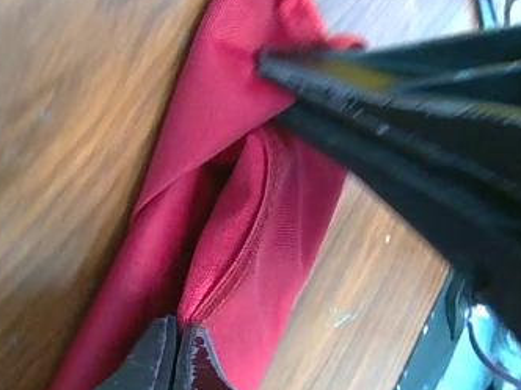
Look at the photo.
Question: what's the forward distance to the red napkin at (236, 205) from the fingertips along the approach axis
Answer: 33 millimetres or so.

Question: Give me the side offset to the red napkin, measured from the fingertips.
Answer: Probably 15 millimetres to the right.

